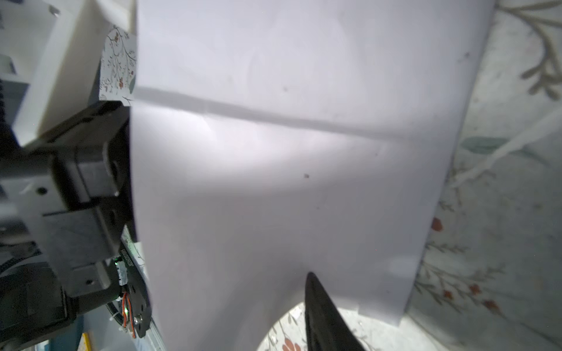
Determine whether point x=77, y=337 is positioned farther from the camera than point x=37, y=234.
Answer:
yes
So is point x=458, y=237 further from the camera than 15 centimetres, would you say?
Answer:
no
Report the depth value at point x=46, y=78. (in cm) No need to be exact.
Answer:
8 centimetres
